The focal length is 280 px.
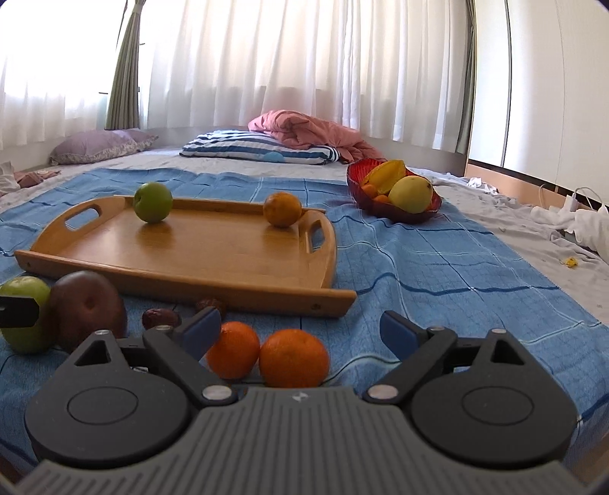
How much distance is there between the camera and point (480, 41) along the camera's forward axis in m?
1.179

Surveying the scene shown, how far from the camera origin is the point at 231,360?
15.1cm

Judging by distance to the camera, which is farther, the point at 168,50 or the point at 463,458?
the point at 168,50

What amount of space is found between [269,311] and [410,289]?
15.1cm

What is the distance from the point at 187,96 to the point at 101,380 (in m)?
1.939

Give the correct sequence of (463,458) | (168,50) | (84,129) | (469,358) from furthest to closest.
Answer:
(168,50) > (84,129) > (469,358) > (463,458)

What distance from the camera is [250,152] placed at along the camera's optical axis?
1170 millimetres

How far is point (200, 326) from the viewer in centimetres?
10.8

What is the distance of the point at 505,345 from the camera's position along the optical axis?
0.228ft

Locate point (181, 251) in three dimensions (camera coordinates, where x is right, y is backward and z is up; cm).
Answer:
(-13.5, -30.4, -1.0)

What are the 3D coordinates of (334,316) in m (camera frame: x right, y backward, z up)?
(0.027, -0.227, -0.061)

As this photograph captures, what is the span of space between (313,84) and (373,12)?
2.220 ft

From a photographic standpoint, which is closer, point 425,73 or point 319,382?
point 319,382

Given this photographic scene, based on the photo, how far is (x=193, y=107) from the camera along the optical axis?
158.5 cm

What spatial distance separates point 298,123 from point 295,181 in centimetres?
58.9

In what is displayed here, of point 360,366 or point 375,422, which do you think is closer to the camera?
point 375,422

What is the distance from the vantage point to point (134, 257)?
0.278m

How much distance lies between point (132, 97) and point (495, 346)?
201.8 centimetres

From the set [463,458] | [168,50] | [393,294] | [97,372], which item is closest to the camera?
[463,458]

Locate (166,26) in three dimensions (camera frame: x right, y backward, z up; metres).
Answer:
(-0.899, -1.332, 1.447)

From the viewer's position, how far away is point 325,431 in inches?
1.77

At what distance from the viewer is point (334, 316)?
22.7 centimetres

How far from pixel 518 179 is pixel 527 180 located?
0.199ft
